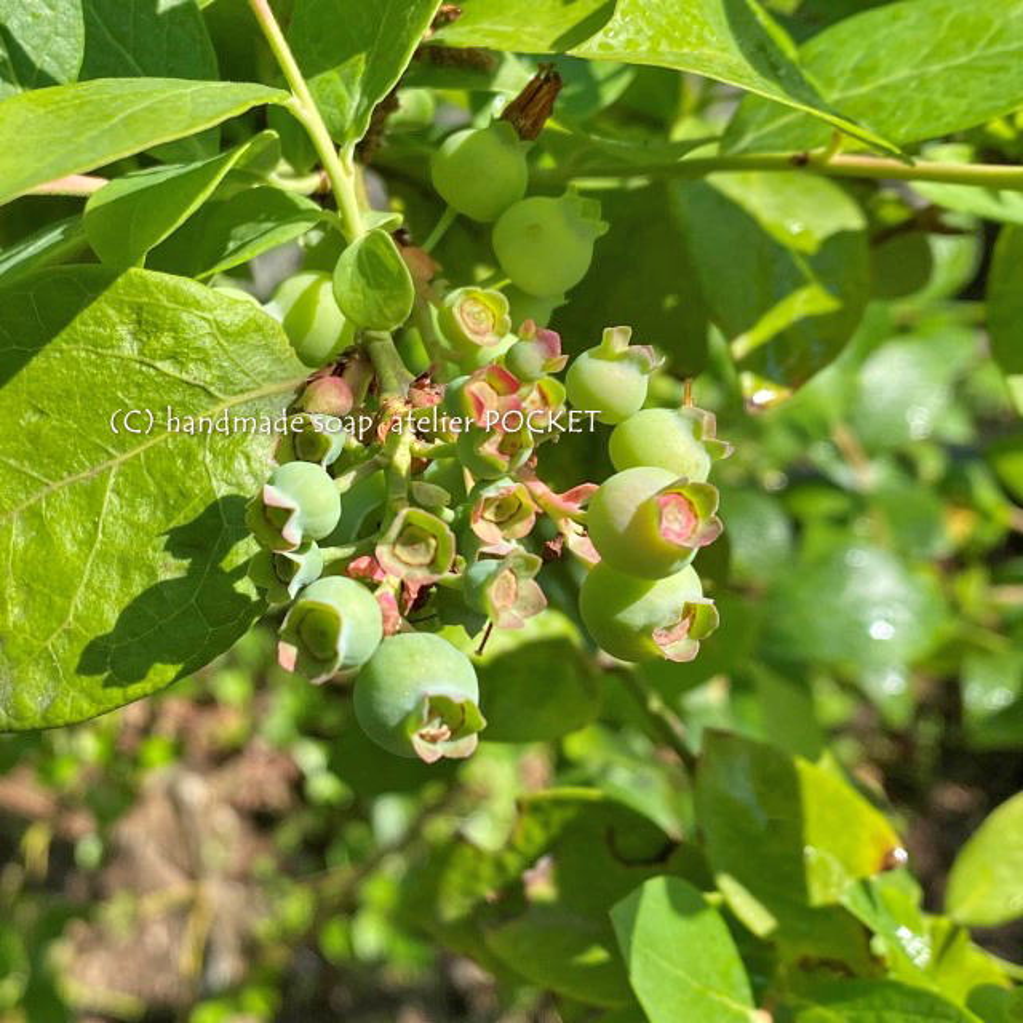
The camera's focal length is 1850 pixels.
[request] Estimate the distance between the camera and the spot at pixel (330,59).
1: 0.19 m
2: 0.34 m
[reply] 1
[request] What is the true 3D distance from the cluster of unripe blueberries at (473,480) to the unripe green blueberry at (646,614)?
1: 0.01 m
2: 0.02 m
[reply] 2
[request] How far off is the spot at pixel (93,123) from the spot at pixel (0,633)?
1: 0.05 m
2: 0.04 m
3: 0.02 m
4: 0.08 m
[reply] 1
[request] How far from the camera would you say the cluster of unripe blueberries at (473,480) is?
1: 0.29 m
2: 0.17 m
3: 0.10 m
4: 0.06 m
[reply] 2
[request] Depth of the unripe green blueberry at (646,614) from the viewer?
1: 0.36 m
2: 0.76 m
3: 0.17 m
[reply] 3
